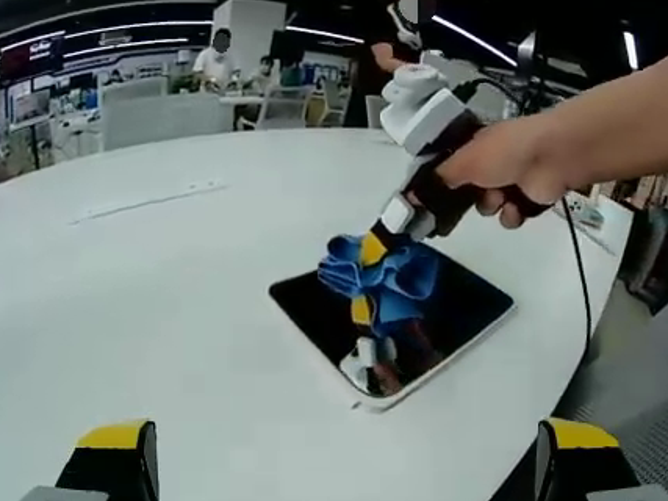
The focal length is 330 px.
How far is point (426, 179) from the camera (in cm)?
24.9
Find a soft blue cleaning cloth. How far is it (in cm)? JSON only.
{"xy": [398, 284], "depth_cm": 29.7}
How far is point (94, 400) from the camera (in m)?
0.193
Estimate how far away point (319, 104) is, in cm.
335.2
